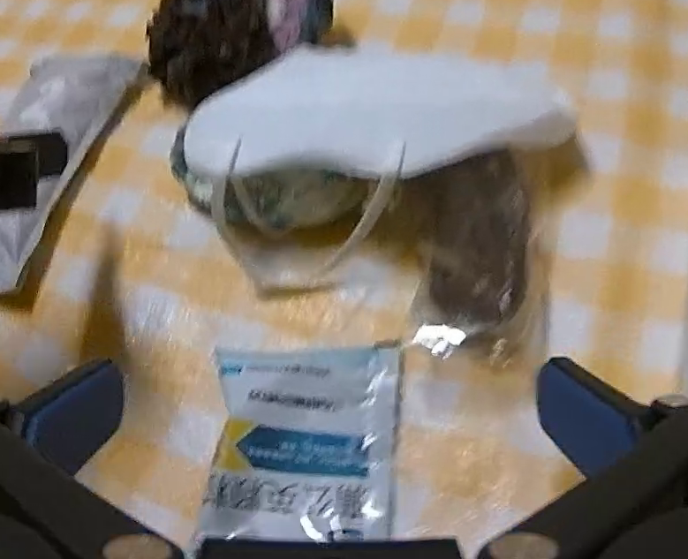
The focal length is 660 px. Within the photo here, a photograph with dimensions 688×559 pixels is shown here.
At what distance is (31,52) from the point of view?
353 millimetres

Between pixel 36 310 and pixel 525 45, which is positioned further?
pixel 525 45

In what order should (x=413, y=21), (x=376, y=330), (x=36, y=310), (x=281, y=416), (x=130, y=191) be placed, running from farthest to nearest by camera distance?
(x=413, y=21)
(x=130, y=191)
(x=36, y=310)
(x=376, y=330)
(x=281, y=416)

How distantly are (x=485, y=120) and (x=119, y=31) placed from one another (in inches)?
9.28

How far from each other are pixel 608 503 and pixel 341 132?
186 mm

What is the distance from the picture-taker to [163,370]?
251 mm

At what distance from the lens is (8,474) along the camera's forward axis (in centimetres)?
6.9

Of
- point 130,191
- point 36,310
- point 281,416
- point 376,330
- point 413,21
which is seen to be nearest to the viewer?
point 281,416

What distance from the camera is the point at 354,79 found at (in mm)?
253

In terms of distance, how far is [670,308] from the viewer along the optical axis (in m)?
0.22

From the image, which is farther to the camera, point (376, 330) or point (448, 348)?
point (376, 330)

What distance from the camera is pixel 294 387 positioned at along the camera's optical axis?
0.747 feet

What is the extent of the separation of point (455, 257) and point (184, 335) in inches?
4.34

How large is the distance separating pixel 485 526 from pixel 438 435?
0.120 ft

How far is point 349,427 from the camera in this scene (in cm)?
22.6

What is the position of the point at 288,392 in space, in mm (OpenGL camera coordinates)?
(-19, -40, -227)

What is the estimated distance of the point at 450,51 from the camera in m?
0.30

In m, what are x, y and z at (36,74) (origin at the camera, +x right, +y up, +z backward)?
(-0.170, 0.109, -0.321)

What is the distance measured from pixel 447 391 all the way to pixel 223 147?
120 mm

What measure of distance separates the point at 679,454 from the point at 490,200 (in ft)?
0.55

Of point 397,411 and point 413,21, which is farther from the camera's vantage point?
point 413,21

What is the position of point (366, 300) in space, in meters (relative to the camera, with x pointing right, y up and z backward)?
(0.009, -0.008, -0.253)

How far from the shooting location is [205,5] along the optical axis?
0.28 m
